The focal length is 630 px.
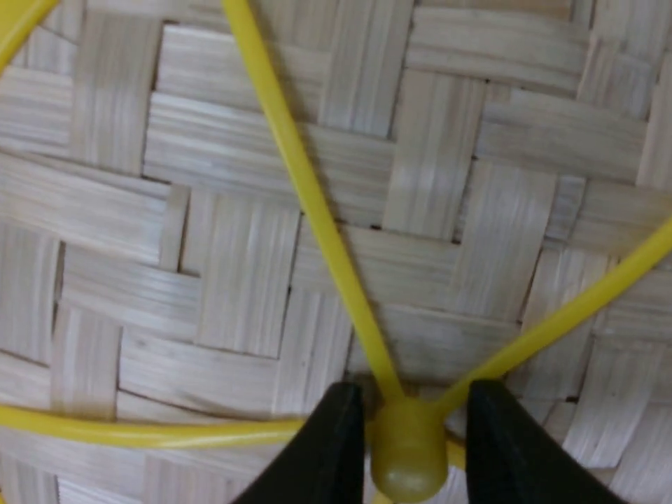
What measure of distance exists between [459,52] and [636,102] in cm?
3.1

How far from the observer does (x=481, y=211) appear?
0.11 m

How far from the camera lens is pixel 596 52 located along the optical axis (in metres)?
0.10

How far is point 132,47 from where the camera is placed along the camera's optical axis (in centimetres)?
10.6

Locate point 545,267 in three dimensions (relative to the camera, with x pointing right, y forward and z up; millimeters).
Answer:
(37, 110, -3)

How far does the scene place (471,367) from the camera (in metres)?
0.12

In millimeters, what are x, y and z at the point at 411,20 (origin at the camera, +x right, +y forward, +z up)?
(12, 99, 36)

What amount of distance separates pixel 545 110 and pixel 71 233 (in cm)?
8.5

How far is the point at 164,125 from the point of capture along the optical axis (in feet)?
0.36

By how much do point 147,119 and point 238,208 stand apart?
0.068 feet

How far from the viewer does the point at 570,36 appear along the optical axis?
0.330 feet

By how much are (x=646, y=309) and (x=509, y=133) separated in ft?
0.14

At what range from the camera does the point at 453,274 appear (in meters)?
0.11

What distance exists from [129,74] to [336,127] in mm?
35

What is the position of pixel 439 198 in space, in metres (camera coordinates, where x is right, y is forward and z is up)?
(0.018, 0.109, 0.009)

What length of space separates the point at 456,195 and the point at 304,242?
0.092ft

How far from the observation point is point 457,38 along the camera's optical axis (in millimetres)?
100

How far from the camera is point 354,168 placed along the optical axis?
10.9 centimetres
